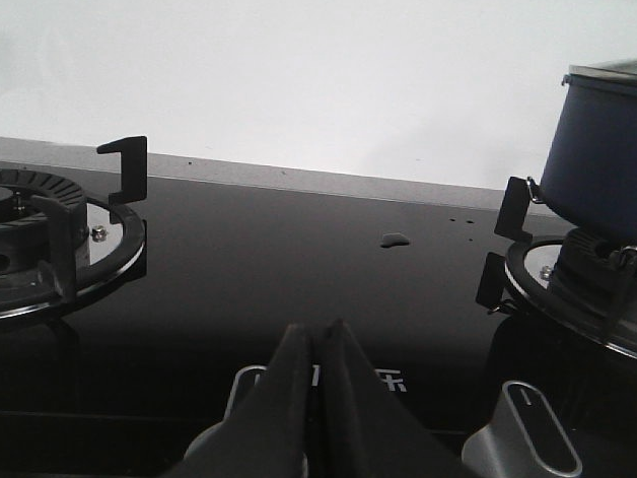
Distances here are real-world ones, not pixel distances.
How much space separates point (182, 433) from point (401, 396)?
0.099 metres

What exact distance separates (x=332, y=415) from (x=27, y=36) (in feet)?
1.766

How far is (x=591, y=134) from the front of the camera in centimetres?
28.8

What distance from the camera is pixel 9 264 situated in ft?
0.891

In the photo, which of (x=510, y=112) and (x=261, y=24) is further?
(x=510, y=112)

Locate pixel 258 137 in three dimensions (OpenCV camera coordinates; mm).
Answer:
(-67, -112, 547)

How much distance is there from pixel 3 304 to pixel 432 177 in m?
0.452

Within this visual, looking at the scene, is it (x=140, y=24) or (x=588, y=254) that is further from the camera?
(x=140, y=24)

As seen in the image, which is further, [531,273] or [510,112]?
[510,112]

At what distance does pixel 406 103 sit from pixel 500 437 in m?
0.429

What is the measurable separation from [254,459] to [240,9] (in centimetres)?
50.3

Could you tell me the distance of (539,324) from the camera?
315 mm

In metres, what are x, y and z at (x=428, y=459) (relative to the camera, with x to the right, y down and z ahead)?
(0.015, 0.029, 0.068)

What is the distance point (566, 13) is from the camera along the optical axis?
52.3 centimetres

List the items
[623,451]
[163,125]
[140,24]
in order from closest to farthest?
[623,451] → [140,24] → [163,125]

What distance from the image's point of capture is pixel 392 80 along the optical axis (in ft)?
1.754

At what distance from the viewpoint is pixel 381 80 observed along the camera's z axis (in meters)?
0.534

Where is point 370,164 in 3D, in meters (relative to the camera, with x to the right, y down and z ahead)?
(0.060, -0.085, 0.571)

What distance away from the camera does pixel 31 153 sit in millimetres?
492

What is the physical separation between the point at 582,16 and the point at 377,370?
477mm

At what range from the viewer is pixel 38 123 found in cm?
52.1

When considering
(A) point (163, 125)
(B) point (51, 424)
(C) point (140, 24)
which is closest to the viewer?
(B) point (51, 424)

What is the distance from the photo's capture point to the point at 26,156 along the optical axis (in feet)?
1.586
